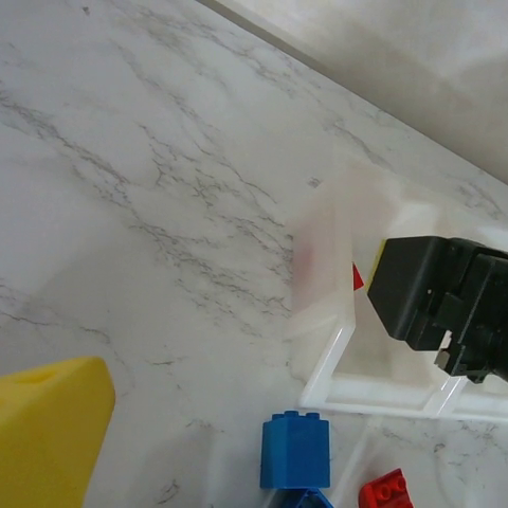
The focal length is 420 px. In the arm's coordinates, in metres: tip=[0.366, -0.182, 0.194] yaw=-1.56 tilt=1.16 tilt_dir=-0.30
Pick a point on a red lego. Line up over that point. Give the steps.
Red lego: pixel (384, 492)
Where the gripper would land: (127, 446)
Offset right in the image: about 0.168 m
Offset up in the image: about -0.018 m
Image right, in the arm's axes = (cos(yaw), sin(yaw)) = (cos(-1.56), sin(-1.56)) = (0.011, -1.000)
Image up, in the arm's axes = (-sin(yaw), cos(yaw)) = (1.000, 0.011)
Move = offset right * image right + offset up * image up = 0.168 * (0.011, -1.000) + (-0.018) * (1.000, 0.011) = (-0.016, -0.168) m
Target = tip + move = (0.366, -0.182) + (-0.016, -0.168) = (0.350, -0.350) m
Length of the move = sqrt((-0.016)^2 + (-0.168)^2) = 0.169 m
Already lined up (within 0.02 m)? 0.169 >= 0.02, so no
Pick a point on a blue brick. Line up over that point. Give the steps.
Blue brick: pixel (294, 445)
Where the gripper would land: (127, 446)
Offset right in the image: about 0.087 m
Offset up in the image: about 0.005 m
Image right, in the arm's axes = (cos(yaw), sin(yaw)) = (cos(-1.56), sin(-1.56)) = (0.011, -1.000)
Image up, in the arm's axes = (-sin(yaw), cos(yaw)) = (1.000, 0.011)
Move = offset right * image right + offset up * image up = 0.087 * (0.011, -1.000) + 0.005 * (1.000, 0.011) = (0.006, -0.087) m
Target = tip + move = (0.366, -0.182) + (0.006, -0.087) = (0.372, -0.269) m
Length of the move = sqrt(0.006^2 + (-0.087)^2) = 0.087 m
Already lined up (within 0.02 m)? 0.087 >= 0.02, so no
